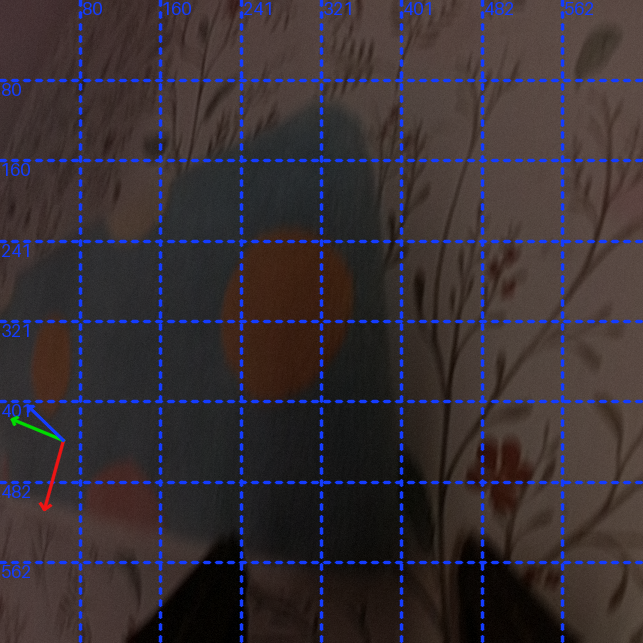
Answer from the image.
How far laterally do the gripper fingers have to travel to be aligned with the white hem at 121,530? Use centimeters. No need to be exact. 8 left
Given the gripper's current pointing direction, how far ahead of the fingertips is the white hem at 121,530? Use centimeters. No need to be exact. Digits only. 3
